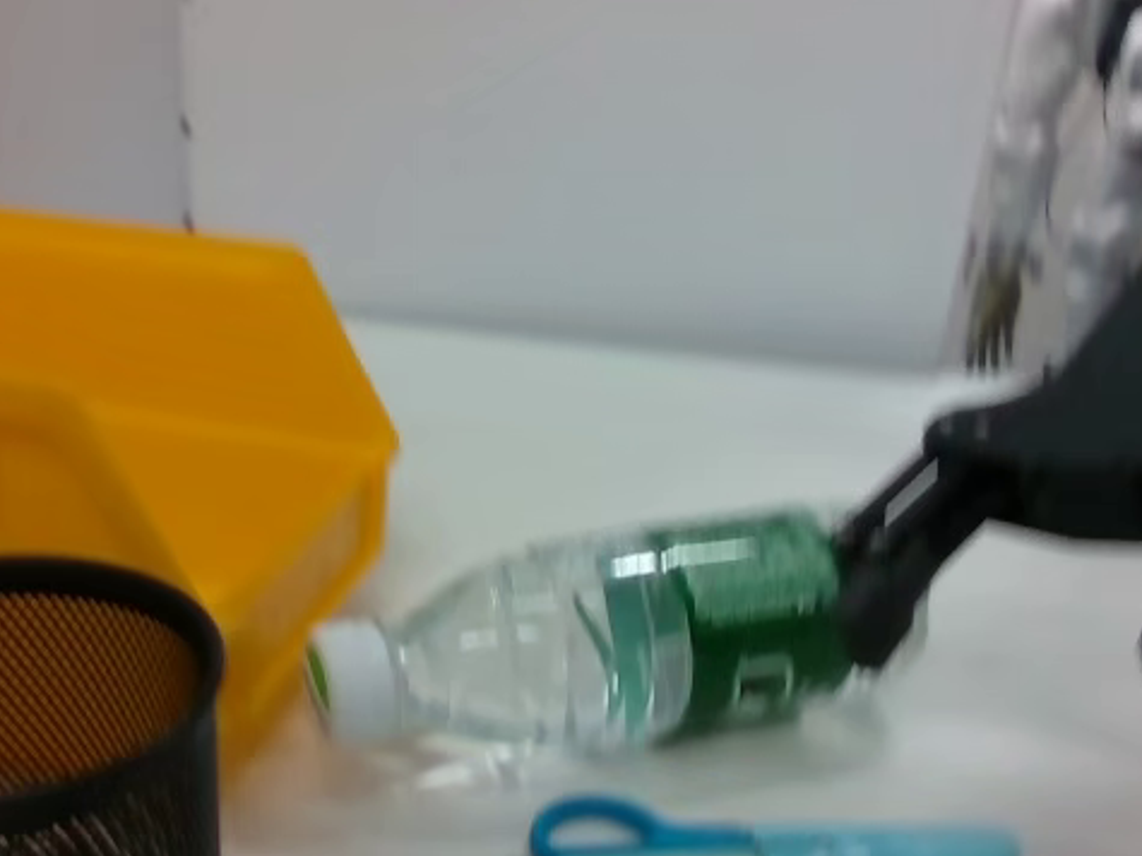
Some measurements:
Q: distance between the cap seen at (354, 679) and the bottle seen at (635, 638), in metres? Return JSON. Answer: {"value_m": 0.078}
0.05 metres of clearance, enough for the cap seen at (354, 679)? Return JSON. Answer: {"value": true}
